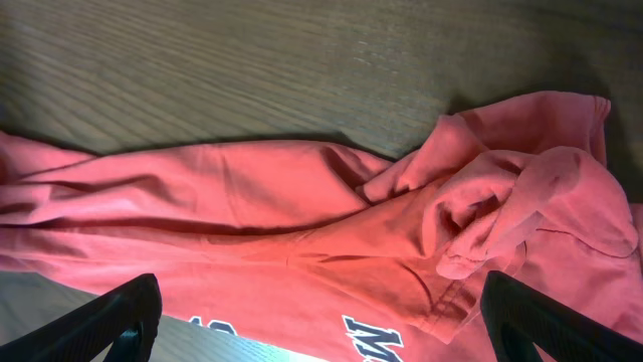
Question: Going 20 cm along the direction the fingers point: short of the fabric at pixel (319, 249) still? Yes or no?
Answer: no

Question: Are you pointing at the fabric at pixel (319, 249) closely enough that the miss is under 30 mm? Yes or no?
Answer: no

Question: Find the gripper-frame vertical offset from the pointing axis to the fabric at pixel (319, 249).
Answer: down 7.2 cm

